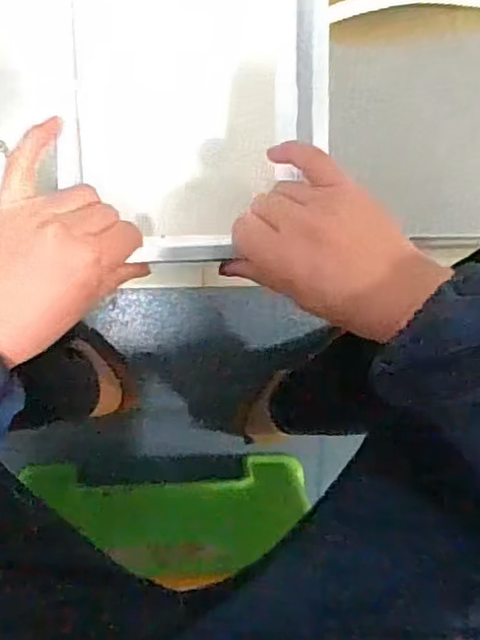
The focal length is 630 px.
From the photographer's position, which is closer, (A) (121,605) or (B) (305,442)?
(A) (121,605)

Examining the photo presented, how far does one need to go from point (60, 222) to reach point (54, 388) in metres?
0.446

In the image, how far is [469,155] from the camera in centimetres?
50.0

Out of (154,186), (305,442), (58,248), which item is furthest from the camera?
(305,442)

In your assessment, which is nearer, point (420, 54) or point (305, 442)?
point (420, 54)

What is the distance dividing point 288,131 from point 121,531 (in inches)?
20.45

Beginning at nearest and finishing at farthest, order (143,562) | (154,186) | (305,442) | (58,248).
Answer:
(58,248) < (154,186) < (143,562) < (305,442)

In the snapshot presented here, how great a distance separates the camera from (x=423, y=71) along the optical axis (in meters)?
0.459

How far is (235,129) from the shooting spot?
0.428 metres

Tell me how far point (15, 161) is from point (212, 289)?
48.3 centimetres

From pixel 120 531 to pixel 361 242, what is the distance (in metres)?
0.528

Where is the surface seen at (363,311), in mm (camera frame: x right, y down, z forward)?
(66, -4, 354)

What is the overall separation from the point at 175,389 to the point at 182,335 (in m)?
0.070

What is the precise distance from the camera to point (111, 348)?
0.782 meters

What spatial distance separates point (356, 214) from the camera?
0.352 m

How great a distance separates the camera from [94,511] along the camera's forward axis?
725 millimetres

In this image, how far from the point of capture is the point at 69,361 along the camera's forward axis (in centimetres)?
73.8

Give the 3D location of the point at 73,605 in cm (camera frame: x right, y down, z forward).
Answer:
(-11.3, 19.3, 40.8)

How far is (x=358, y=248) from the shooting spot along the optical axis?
350 millimetres

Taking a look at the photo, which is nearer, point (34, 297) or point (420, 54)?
point (34, 297)

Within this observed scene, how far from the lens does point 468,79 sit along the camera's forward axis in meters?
0.472

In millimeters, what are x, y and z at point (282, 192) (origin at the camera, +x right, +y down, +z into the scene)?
(24, -75, 378)

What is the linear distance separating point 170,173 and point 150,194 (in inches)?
0.79
